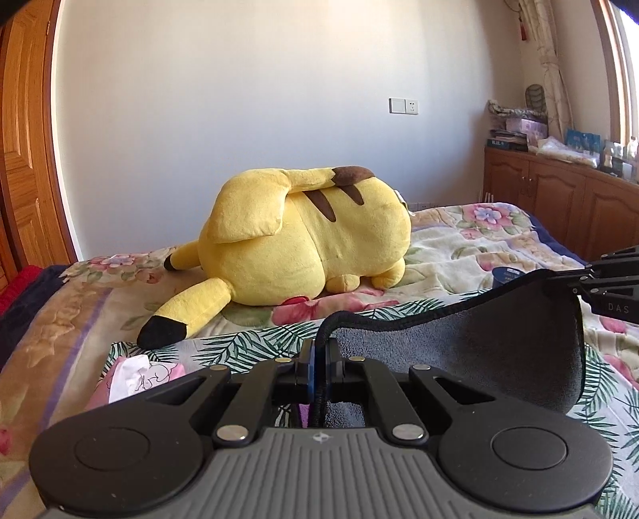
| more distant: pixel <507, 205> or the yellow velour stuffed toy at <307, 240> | pixel <507, 205> |
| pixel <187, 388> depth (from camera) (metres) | 0.079 |
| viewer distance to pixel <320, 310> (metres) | 0.472 |
